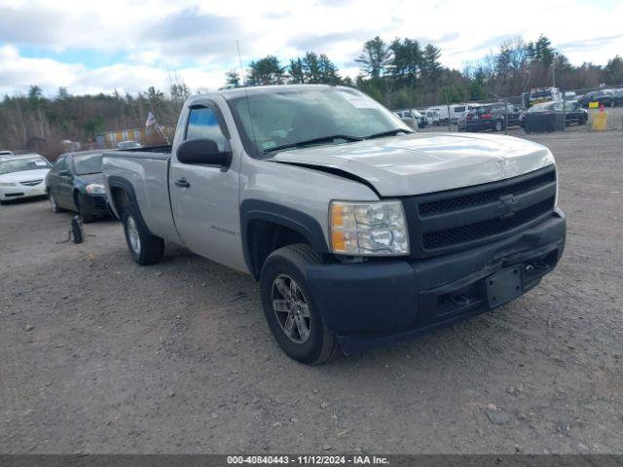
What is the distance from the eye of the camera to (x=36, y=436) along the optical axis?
3.15 metres

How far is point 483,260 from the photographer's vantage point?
315 centimetres

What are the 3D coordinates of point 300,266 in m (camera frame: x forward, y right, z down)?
(3.27, -0.07, 0.20)

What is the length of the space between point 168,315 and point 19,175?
43.0 feet

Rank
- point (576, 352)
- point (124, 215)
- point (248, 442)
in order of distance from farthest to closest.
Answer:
1. point (124, 215)
2. point (576, 352)
3. point (248, 442)

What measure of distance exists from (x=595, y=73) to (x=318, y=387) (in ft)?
260

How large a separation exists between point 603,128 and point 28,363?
23694 millimetres

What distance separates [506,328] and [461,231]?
1.23 meters

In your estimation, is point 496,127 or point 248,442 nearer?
point 248,442

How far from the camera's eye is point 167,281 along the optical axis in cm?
603

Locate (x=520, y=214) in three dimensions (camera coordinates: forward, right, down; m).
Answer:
(3.52, 1.40, -0.13)

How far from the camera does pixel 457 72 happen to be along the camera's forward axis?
75125mm

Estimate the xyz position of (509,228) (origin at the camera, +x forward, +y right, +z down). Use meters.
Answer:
(3.42, 1.29, -0.03)

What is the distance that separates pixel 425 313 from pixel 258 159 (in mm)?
1679

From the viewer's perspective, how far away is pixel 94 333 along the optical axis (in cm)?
466

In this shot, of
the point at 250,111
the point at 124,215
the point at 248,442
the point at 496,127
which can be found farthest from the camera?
the point at 496,127

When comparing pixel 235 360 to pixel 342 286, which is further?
pixel 235 360

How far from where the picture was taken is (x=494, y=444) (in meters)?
2.72

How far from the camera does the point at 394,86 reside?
74.4m

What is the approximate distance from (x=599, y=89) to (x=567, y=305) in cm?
2266

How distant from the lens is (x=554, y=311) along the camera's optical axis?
164 inches

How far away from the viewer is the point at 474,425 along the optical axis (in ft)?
9.45

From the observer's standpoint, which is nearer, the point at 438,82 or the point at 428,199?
the point at 428,199
